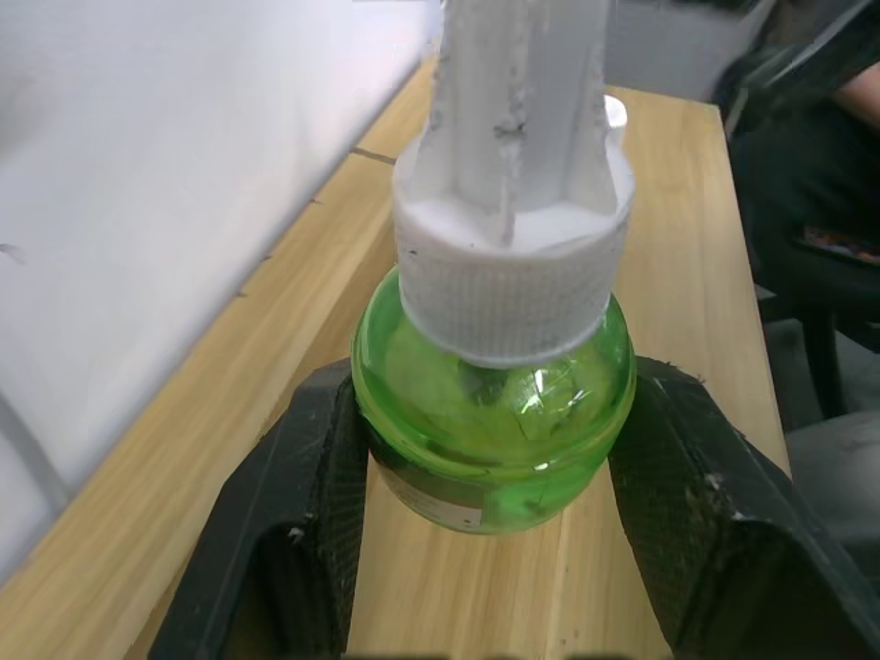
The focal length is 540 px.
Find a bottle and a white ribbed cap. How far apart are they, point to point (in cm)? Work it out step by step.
Bottle: at (492, 360), depth ≈ 6.2 cm
White ribbed cap: at (484, 206), depth ≈ 5.6 cm
Difference in the image plane ≈ 1.6 cm
Depth difference = 6.2 − 5.6 = 0.6 cm
Straight-line distance = √(difference in the image plane² + depth difference²) = √(1.6² + 0.6²) = 1.7 cm
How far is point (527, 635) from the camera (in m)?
0.19
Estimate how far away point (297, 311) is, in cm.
28.8
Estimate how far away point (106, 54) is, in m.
0.22
